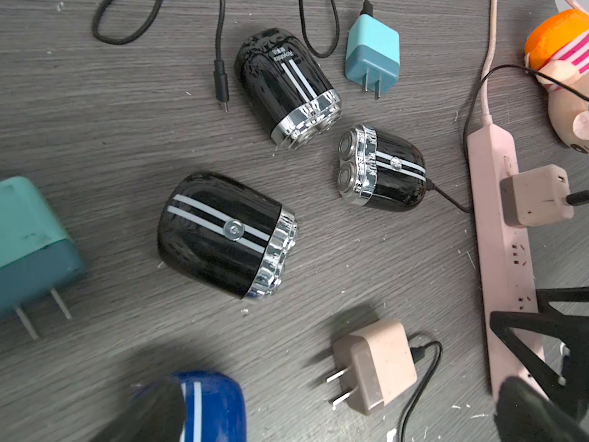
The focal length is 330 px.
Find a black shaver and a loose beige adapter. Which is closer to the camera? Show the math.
Black shaver: at (385, 171), depth ≈ 22.6 cm
Loose beige adapter: at (374, 367), depth ≈ 19.9 cm
Compare the depths: 19.9 < 22.6
Closer: loose beige adapter
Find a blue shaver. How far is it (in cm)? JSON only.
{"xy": [211, 436], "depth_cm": 14.6}
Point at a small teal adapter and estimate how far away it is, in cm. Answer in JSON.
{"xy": [372, 54], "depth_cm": 26.0}
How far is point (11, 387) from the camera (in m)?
0.144
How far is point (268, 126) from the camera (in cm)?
21.5
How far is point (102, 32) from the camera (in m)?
0.193
